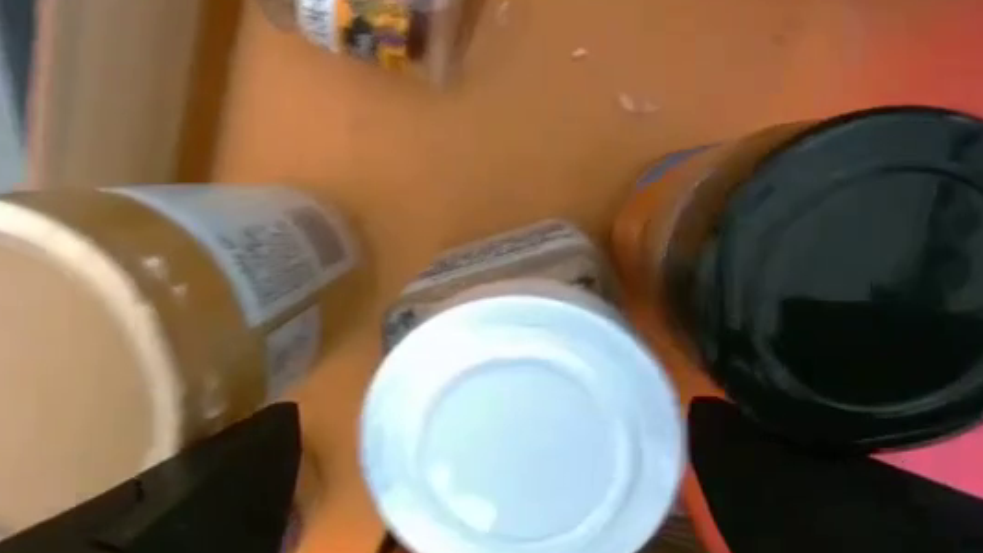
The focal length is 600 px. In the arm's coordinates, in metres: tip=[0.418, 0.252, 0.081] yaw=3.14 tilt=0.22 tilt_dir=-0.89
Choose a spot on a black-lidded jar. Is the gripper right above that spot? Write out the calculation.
Black-lidded jar: pixel (821, 240)
Spot straight below the gripper: (490, 418)
Offset right in the picture ≈ 0.041 m
Offset up in the picture ≈ 0.034 m
Picture right, in the arm's axes = (cos(yaw), sin(yaw)) = (cos(3.14), sin(3.14)) = (-1.000, 0.002)
Picture up, in the arm's axes = (-sin(yaw), cos(yaw)) = (-0.002, -1.000)
Move = offset right * picture right + offset up * picture up = 0.041 * (-1.000, 0.002) + 0.034 * (-0.002, -1.000) = (-0.041, -0.034) m
New position = tip + move = (0.418, 0.252) + (-0.041, -0.034) = (0.377, 0.218) m
Distance to move = sqrt((-0.041)^2 + (-0.034)^2) = 0.053 m
Lined up (within 0.02 m)? 0.053 >= 0.02, so no
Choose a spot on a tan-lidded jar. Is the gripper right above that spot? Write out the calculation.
Tan-lidded jar: pixel (80, 323)
Spot straight below the gripper: (490, 418)
Offset right in the picture ≈ -0.053 m
Offset up in the picture ≈ 0.023 m
Picture right, in the arm's axes = (cos(yaw), sin(yaw)) = (cos(3.14), sin(3.14)) = (-1.000, 0.002)
Picture up, in the arm's axes = (-sin(yaw), cos(yaw)) = (-0.002, -1.000)
Move = offset right * picture right + offset up * picture up = -0.053 * (-1.000, 0.002) + 0.023 * (-0.002, -1.000) = (0.053, -0.023) m
New position = tip + move = (0.418, 0.252) + (0.053, -0.023) = (0.471, 0.229) m
Distance to move = sqrt(0.053^2 + (-0.023)^2) = 0.058 m
Lined up (within 0.02 m)? 0.058 >= 0.02, so no
